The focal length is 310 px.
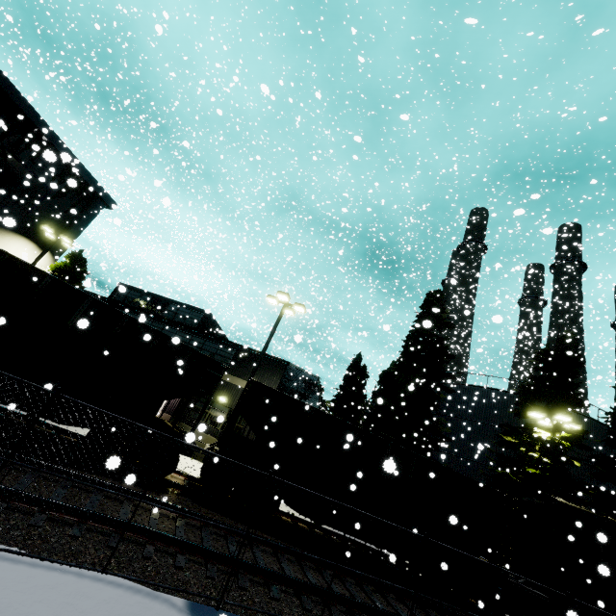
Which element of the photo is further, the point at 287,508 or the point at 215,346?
the point at 215,346

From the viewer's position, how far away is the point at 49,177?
2380 cm

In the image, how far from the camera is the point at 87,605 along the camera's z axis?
426 cm

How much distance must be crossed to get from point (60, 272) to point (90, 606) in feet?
82.7

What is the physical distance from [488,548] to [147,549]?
64.9ft

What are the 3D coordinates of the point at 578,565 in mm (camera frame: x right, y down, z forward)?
(10467, 9946, 11898)

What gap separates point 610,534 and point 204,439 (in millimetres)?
20089

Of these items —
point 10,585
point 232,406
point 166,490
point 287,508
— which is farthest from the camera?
point 232,406

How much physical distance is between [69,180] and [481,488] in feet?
55.3

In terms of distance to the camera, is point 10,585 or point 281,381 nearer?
point 10,585

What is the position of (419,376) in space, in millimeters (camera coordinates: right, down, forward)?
(8950, 5541, 24797)

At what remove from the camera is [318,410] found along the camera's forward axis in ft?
40.1

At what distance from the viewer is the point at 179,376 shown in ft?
35.1

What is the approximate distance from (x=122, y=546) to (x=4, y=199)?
2685 cm

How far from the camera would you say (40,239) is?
24.4m

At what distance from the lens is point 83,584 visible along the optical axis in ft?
14.7

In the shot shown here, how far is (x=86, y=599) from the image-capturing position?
4.32 metres

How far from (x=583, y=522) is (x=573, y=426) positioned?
278 inches

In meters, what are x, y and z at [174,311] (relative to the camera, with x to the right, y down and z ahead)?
(-12.34, 0.31, 28.50)

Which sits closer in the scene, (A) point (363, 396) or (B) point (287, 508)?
(B) point (287, 508)

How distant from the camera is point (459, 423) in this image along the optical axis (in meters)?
26.4

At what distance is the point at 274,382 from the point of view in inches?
821

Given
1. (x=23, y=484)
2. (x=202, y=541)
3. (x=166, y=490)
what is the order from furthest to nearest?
1. (x=166, y=490)
2. (x=202, y=541)
3. (x=23, y=484)
